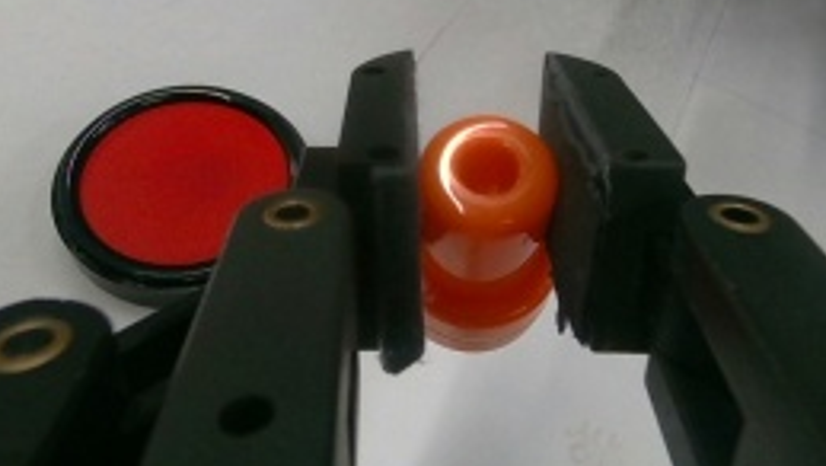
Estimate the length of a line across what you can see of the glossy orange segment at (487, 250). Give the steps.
Actual span ≈ 3.6 cm
Endpoints: (487, 116), (487, 346)
Apparent span = 346 - 116 = 230 px
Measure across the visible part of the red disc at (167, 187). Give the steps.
Actual span ≈ 5.3 cm
Endpoints: (109, 246), (242, 113)
Apparent span = sqrt((242 - 109)^2 + (246 - 113)^2) = 188 px
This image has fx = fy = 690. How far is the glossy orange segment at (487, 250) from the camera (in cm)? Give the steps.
Depth = focal length * actual span / apparent span = 690 * 3.6 / 230 = 10.8 cm
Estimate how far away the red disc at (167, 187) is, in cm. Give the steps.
Depth = focal length * actual span / apparent span = 690 * 5.3 / 188 = 19.5 cm
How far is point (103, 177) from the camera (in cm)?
18.4
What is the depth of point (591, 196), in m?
0.09
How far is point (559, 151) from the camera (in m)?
0.10
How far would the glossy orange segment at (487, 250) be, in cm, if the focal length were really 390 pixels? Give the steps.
Depth = focal length * actual span / apparent span = 390 * 3.6 / 230 = 6.1 cm
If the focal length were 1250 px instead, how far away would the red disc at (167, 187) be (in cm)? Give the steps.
Depth = focal length * actual span / apparent span = 1250 * 5.3 / 188 = 35.2 cm
